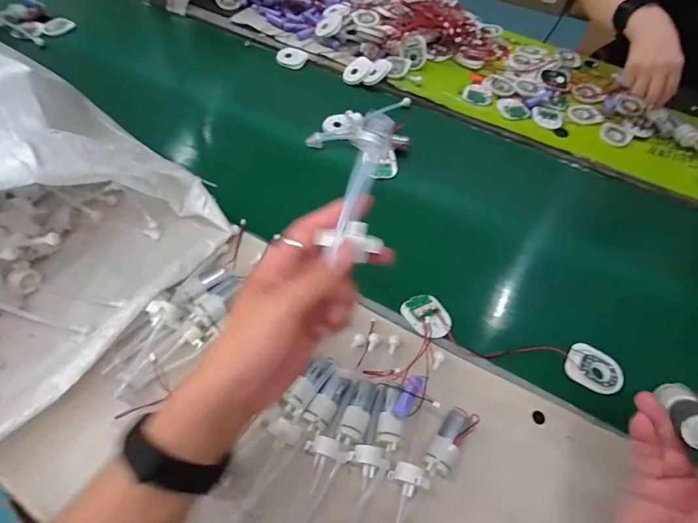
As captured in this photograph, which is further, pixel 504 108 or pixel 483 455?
pixel 504 108

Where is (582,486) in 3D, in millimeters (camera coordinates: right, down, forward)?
(221, 212, 385)

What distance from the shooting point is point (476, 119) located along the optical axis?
2.385 ft

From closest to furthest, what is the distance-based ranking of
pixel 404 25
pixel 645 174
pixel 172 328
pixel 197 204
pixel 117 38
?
pixel 172 328, pixel 197 204, pixel 645 174, pixel 404 25, pixel 117 38

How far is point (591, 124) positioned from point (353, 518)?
0.73 metres

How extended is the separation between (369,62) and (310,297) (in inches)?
26.38

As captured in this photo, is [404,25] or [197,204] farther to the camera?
[404,25]

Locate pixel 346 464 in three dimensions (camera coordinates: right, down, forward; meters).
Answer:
(-0.003, 0.192, 0.386)

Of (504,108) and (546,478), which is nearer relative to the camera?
(546,478)

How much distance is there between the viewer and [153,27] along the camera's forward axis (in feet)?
3.48

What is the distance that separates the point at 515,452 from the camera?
407 millimetres

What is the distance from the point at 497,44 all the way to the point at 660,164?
39.5 centimetres

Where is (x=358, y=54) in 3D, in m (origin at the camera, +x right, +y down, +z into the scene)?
(0.019, -0.411, 0.808)

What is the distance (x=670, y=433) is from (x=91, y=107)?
0.71 meters

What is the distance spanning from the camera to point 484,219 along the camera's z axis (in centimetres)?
69.4

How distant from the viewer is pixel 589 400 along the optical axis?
44.8 cm

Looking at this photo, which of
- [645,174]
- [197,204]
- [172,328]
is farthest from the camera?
[645,174]

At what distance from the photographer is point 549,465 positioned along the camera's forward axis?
1.315 ft

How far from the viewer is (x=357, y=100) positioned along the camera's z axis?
0.78 m

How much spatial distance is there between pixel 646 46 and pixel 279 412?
801 mm

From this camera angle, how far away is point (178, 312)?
1.436 ft

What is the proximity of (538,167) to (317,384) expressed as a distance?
53.3 centimetres

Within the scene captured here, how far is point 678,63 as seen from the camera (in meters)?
0.65
